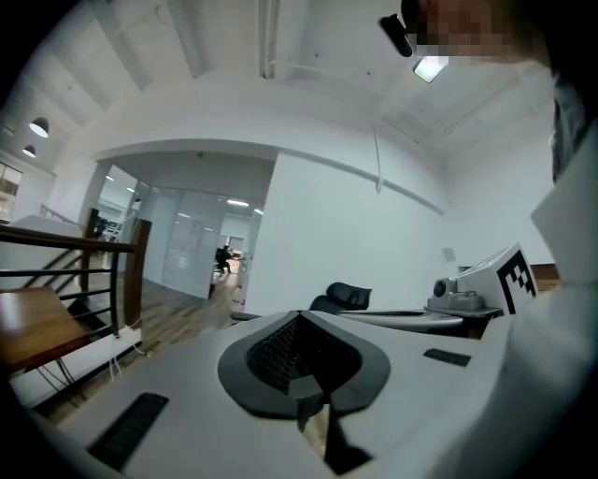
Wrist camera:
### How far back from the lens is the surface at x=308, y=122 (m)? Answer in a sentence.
It's roughly 1.21m from the lens.

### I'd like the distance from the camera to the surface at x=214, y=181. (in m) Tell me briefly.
2.84m.

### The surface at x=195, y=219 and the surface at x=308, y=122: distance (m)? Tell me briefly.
roughly 3.05m

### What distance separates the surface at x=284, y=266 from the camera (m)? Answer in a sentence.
It's roughly 1.09m from the lens.

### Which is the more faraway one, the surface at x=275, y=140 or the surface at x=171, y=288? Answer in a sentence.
The surface at x=171, y=288 is deeper.

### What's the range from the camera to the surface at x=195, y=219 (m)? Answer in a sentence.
The camera is 2.85m from the surface at x=195, y=219.

